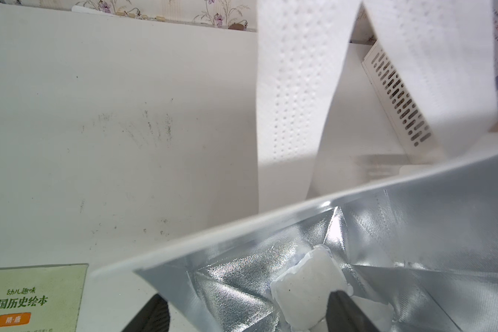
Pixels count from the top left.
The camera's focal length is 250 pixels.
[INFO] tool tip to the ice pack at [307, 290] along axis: 6 inches.
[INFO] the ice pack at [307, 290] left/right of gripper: Right.
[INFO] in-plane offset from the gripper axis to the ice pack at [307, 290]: 3 inches to the right, 7 inches down.
